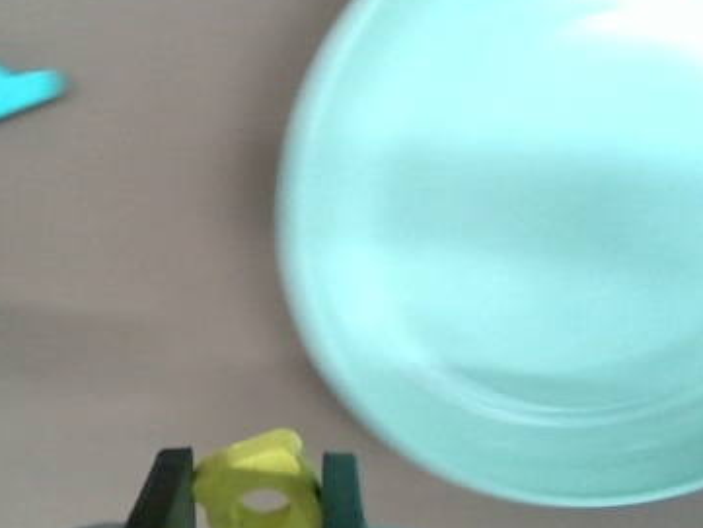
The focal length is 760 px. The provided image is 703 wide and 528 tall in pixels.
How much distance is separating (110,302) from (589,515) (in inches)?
7.48

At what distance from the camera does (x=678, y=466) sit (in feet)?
0.85

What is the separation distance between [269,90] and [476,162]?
67 millimetres

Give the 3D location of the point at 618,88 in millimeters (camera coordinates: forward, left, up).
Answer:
(230, -81, 53)

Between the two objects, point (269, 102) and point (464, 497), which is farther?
point (464, 497)

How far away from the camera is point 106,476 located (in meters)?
0.27

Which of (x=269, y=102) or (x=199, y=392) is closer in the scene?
(x=269, y=102)

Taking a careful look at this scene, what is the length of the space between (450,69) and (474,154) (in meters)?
0.03

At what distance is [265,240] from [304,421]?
0.223ft

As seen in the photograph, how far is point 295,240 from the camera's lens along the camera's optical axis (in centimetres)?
21.8

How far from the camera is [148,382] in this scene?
259mm

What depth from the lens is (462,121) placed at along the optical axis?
230 mm

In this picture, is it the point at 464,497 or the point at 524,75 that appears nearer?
the point at 524,75

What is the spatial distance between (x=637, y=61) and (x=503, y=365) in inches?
4.18

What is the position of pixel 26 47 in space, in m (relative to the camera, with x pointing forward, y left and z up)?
(0.219, 0.098, 0.065)

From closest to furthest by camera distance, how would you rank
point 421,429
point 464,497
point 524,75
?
point 524,75 → point 421,429 → point 464,497

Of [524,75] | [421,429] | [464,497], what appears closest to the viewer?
[524,75]

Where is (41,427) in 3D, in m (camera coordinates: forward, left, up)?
(0.262, 0.109, -0.058)

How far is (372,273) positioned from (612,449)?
0.341 feet

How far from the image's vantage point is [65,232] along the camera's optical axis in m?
0.24

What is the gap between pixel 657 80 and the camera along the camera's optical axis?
0.23 meters

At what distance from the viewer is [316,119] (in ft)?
0.69

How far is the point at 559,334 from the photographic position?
0.26 meters
